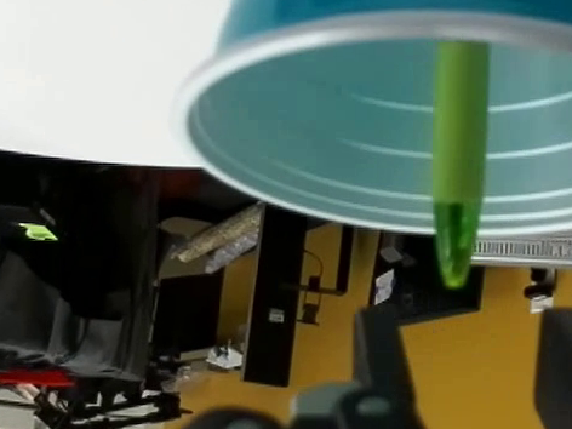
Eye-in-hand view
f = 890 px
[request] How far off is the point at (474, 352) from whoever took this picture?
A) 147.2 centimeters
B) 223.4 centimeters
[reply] B
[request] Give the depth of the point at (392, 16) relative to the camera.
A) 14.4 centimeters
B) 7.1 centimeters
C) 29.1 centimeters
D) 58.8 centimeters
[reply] A
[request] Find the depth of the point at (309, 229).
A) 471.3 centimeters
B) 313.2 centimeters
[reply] B
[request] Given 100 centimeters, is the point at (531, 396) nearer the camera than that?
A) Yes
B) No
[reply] B
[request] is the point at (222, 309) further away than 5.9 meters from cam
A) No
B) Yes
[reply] A
